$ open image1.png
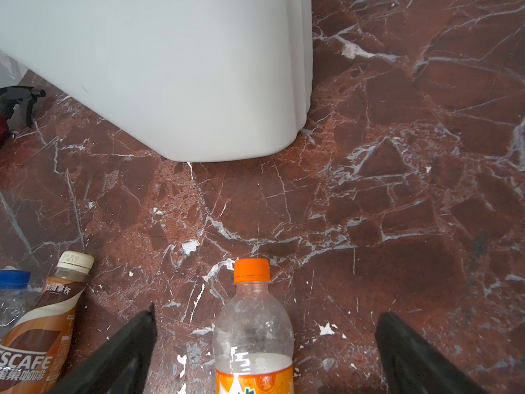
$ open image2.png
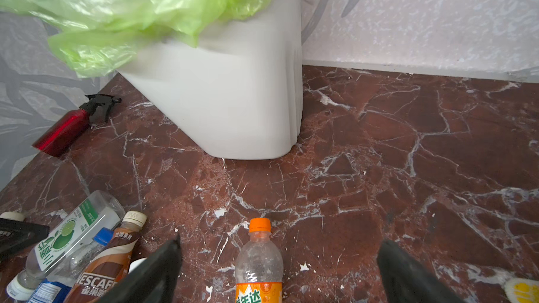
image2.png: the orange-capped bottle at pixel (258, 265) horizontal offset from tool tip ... left by 2.0 centimetres
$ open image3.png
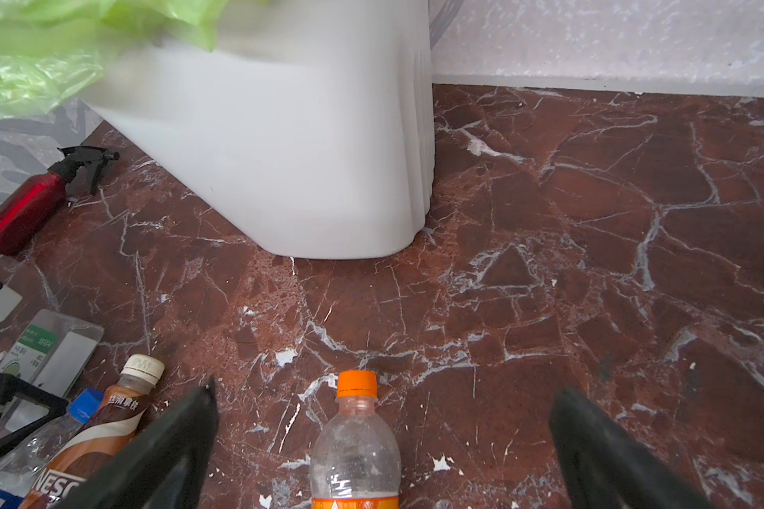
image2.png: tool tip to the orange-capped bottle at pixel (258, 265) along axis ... 8.7 centimetres
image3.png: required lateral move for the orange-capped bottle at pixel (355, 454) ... left
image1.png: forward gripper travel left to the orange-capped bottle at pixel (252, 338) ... 3.7 centimetres
